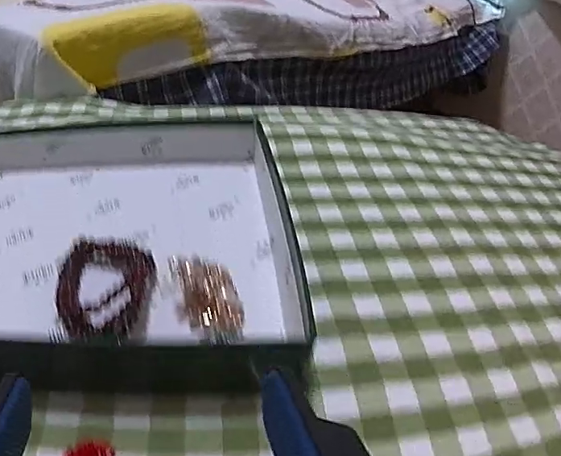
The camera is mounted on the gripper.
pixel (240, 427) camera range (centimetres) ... 18
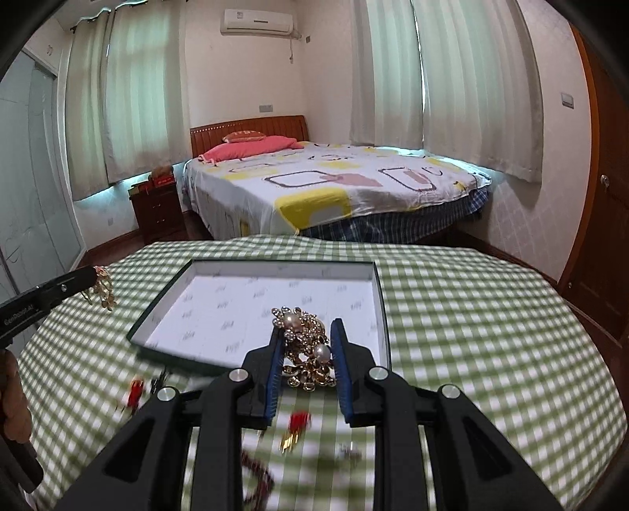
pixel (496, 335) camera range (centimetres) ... 25
